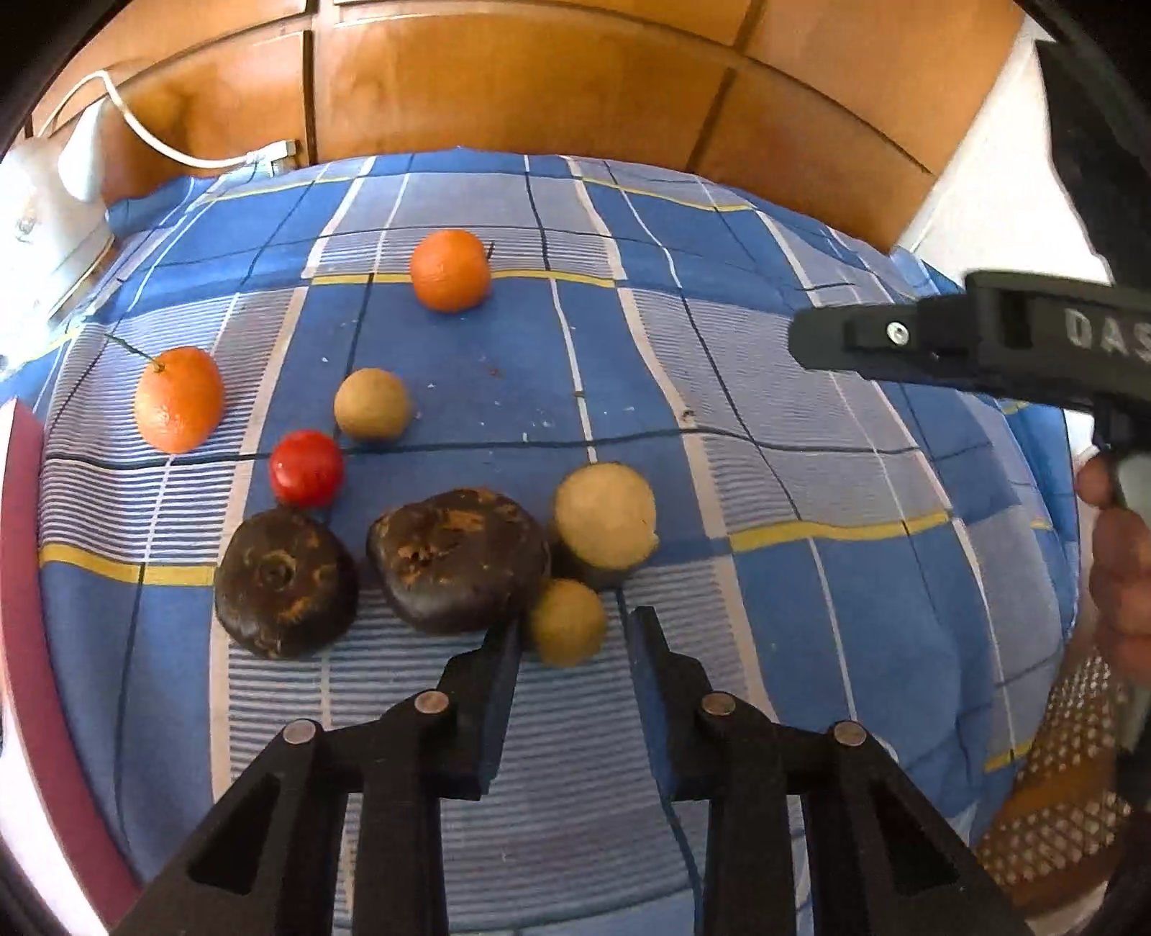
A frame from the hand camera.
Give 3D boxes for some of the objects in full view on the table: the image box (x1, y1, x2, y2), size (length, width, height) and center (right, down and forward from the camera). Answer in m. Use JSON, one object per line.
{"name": "red cherry tomato", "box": [269, 430, 344, 509], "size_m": [0.023, 0.021, 0.021], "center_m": [-0.085, 0.002, 0.124]}

